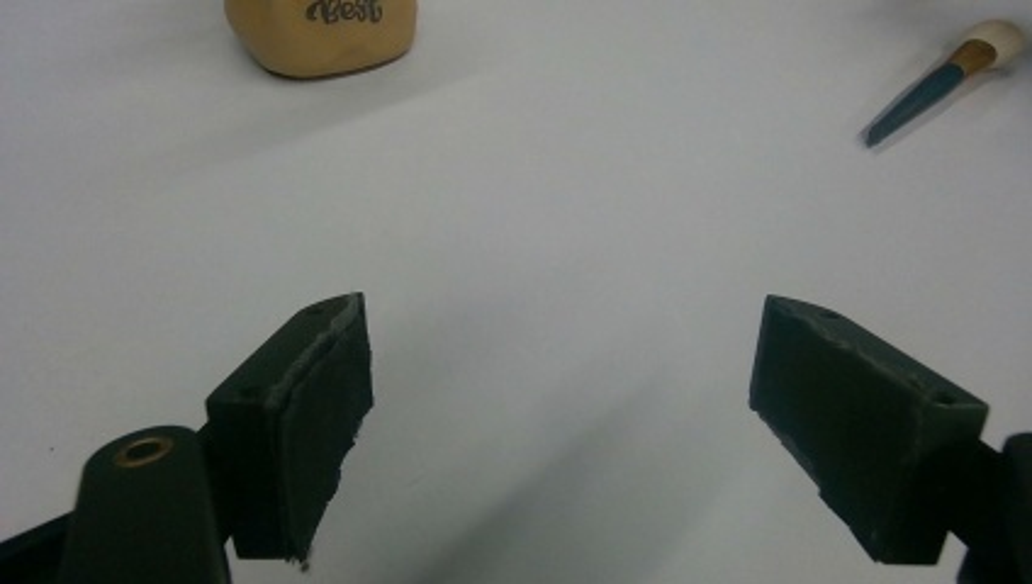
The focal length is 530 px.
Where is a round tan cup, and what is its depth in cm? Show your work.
Pixel: (324, 37)
Edges: (239, 40), (412, 40)
Size in pixels = 412 - 239 = 173 px
True size ≈ 7.6 cm
Distance from the camera = focal length * true size / size in pixels = 530 * 7.6 / 173 = 23.3 cm
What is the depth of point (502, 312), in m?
0.18
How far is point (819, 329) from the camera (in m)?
0.08
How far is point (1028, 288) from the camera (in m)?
0.23
